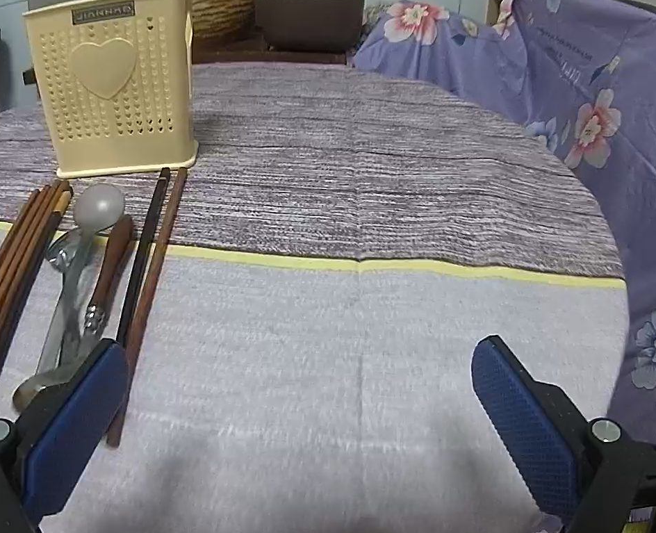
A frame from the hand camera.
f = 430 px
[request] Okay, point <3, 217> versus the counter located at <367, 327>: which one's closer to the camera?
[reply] the counter located at <367, 327>
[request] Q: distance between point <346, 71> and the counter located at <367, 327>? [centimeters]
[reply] ~53.2 cm
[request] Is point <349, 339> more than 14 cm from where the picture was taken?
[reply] yes
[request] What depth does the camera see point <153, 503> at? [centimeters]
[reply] ~13.3 cm
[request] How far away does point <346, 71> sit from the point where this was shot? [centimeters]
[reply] ~62.6 cm
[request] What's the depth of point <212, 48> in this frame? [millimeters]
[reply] ~813 mm
